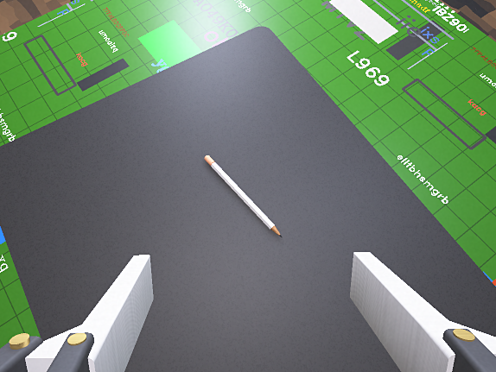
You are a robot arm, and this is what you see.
The surface at x=90, y=209 is on the left or the right of the end effector? left
Follow the gripper's pointing line: does it get within 4.5 centimeters of the pencil? yes
Is the pencil still farther away than 16 centimeters along the line the tool tip is pointing? yes
